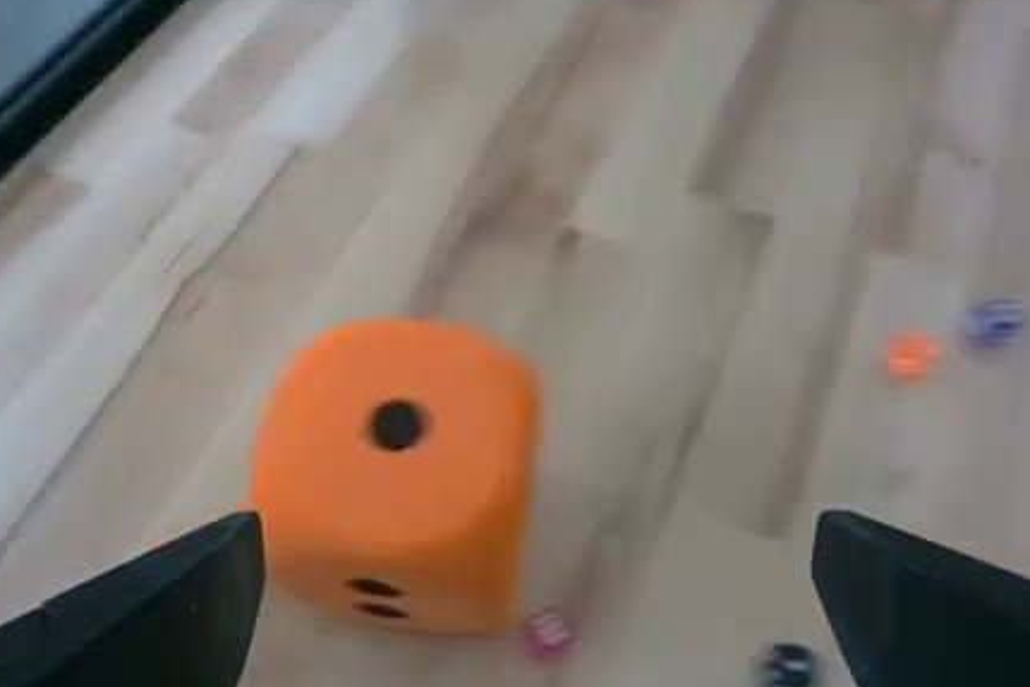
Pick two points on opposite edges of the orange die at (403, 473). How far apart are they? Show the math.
Real span: about 7.8 cm
Endpoints: (253, 455), (527, 489)
Span in pixels = sqrt((527 - 253)^2 + (489 - 455)^2) = 276 px
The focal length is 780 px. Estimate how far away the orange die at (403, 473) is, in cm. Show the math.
Depth = focal length * real span / span in pixels = 780 * 7.8 / 276 = 22.0 cm
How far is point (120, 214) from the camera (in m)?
0.373
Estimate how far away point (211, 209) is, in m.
0.374
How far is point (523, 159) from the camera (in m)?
0.383
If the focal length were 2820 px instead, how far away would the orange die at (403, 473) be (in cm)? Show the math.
Depth = focal length * real span / span in pixels = 2820 * 7.8 / 276 = 79.7 cm
